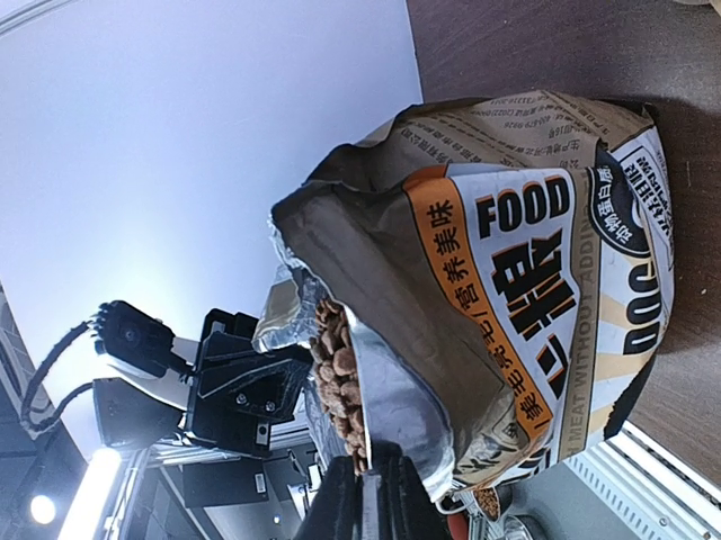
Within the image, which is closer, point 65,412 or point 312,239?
point 312,239

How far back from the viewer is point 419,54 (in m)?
0.590

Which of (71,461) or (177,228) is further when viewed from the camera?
(71,461)

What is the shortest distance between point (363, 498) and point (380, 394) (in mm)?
27

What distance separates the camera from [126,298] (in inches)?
25.15

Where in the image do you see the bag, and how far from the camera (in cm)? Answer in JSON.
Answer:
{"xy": [541, 281], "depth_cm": 16.6}

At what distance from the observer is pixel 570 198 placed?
0.546 feet

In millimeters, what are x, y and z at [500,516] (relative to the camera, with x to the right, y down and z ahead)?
(238, 443, 550)

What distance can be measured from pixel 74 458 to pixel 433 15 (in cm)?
307.3

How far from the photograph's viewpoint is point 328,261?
0.393 ft

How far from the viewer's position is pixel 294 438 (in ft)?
2.592

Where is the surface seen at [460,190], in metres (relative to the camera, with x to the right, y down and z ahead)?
(0.037, -0.030, 0.146)

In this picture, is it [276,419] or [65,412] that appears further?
[65,412]

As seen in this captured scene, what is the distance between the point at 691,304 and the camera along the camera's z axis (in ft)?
0.726

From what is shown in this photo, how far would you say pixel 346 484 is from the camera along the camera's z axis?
76 millimetres

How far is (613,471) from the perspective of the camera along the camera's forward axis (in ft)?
1.050

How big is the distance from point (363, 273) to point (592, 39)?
0.312 meters

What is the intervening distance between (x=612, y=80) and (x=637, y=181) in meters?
0.136
